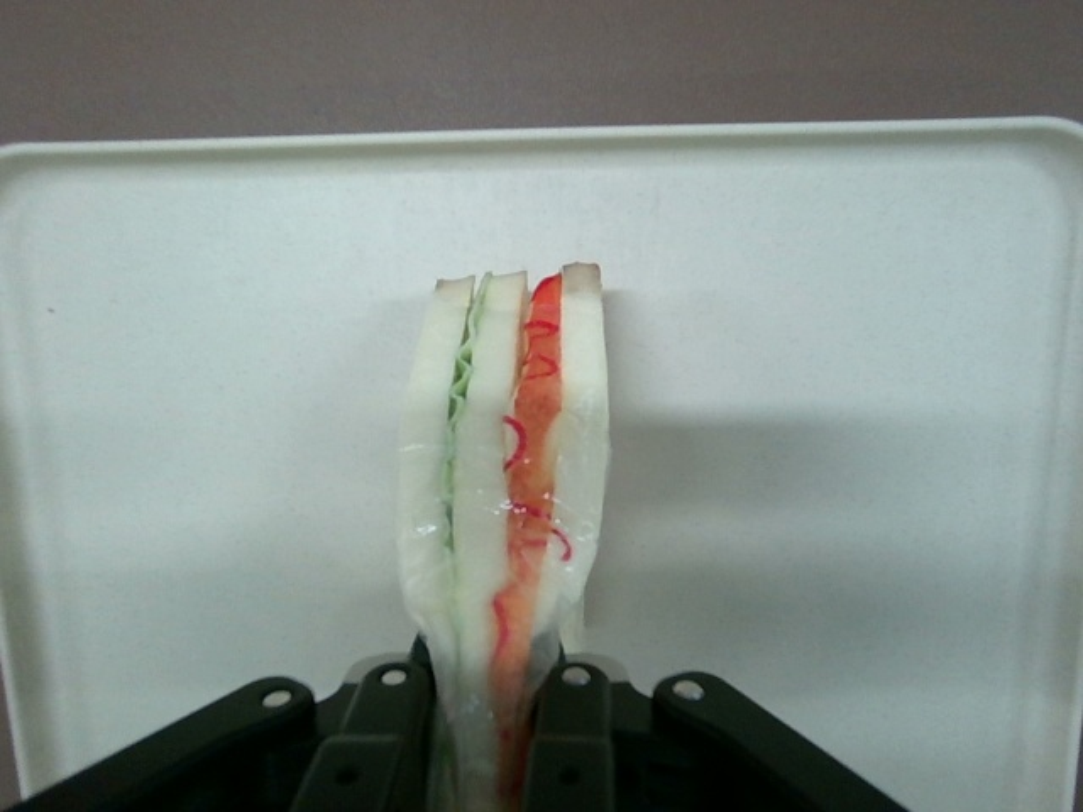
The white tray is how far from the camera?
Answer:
approx. 0.220 metres
